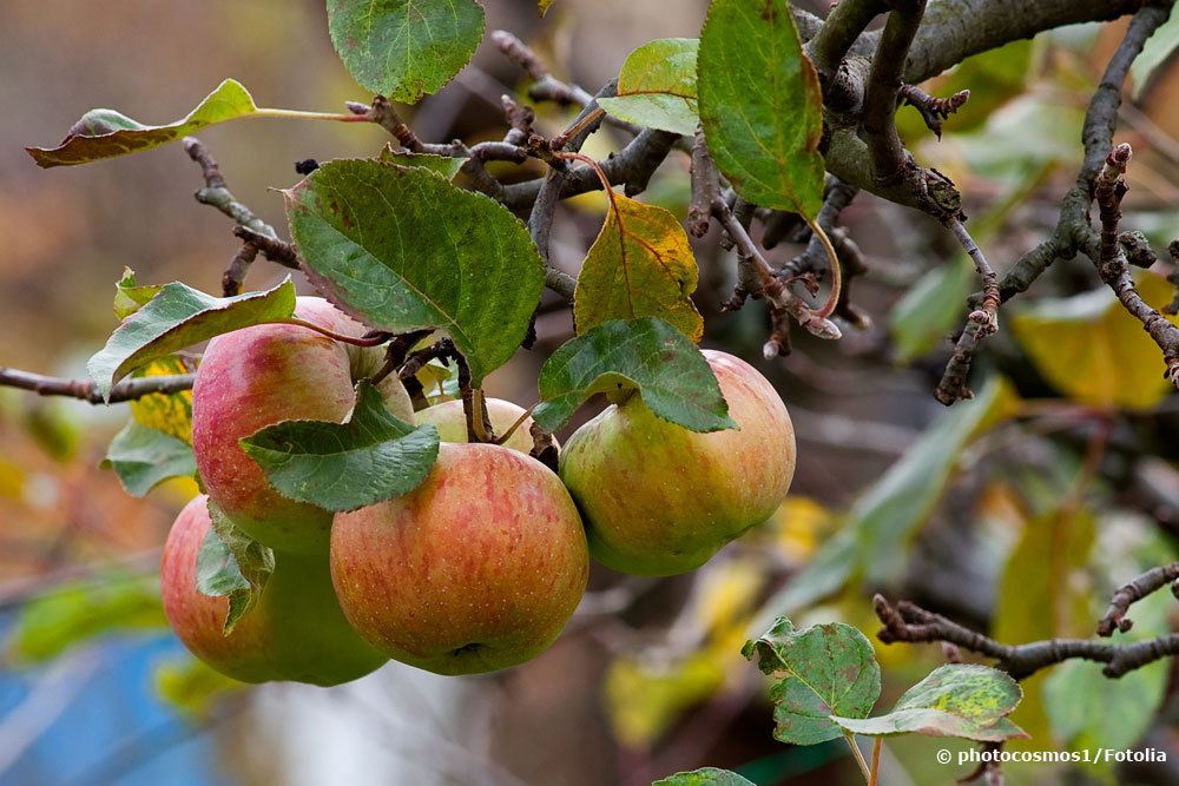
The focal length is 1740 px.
Operator: Please tell me the depth of the yellow leaf located at [638, 270] as seen from the camera.
Options: 49 cm | 27 cm
Robot: 49 cm
Operator: Distance of the apple located at [270, 398] from the lens?
Options: 29 cm | 48 cm
Robot: 48 cm
Operator: how far away is the apple cluster located at [454, 524] from the leaf with brown spot located at [140, 136]
Options: 6 cm | 15 cm | 4 cm | 10 cm
Robot: 15 cm
Operator: Give the 3D distance separating the apple located at [270, 398] and the yellow leaf located at [638, 270].
Options: 7 cm | 11 cm | 24 cm | 16 cm
Robot: 11 cm
Operator: How far back from the lens is the leaf with brown spot located at [140, 136]?
Options: 176 cm | 50 cm | 116 cm | 76 cm
Robot: 50 cm
Operator: Give me the range from the camera to the apple cluster.
Options: 47 cm | 75 cm | 18 cm | 29 cm
Robot: 47 cm
Operator: depth from camera for the green leaf located at [419, 255]
Options: 47 cm | 16 cm | 27 cm
Robot: 47 cm
Operator: Point [807, 111] from point [888, 153], distance?
Options: 2 cm | 1 cm | 5 cm | 9 cm
Robot: 5 cm
